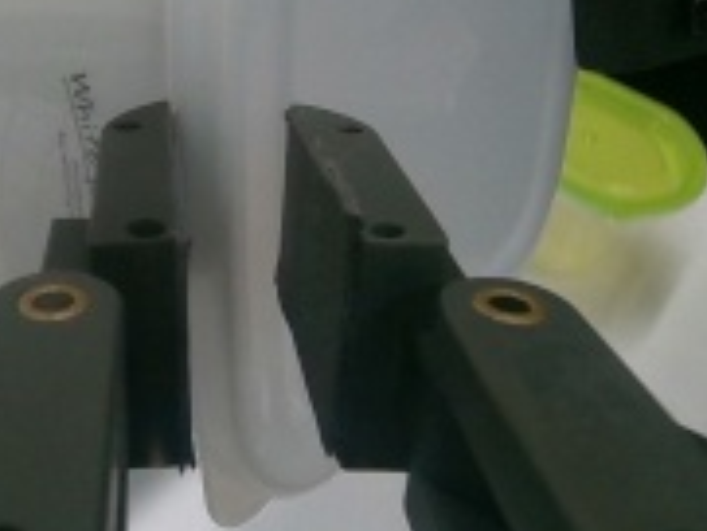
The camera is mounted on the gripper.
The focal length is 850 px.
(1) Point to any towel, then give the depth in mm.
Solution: I can't find the towel in this picture.
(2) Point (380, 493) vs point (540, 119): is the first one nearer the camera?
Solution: no
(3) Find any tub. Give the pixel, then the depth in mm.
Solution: (623, 146), 430 mm
